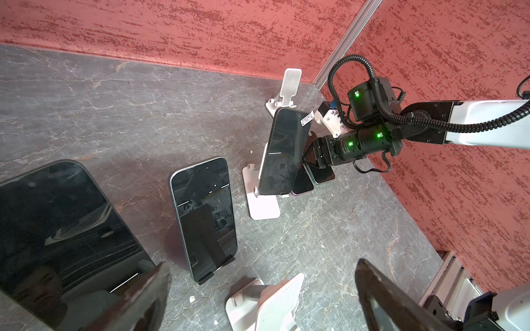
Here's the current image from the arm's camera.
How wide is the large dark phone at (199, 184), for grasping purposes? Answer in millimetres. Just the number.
70
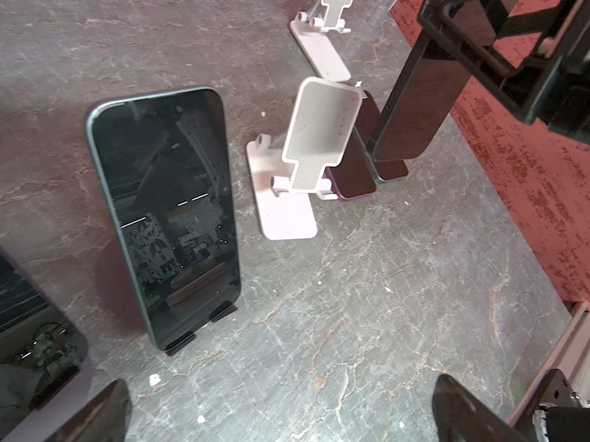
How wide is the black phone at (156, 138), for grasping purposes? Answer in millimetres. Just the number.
70
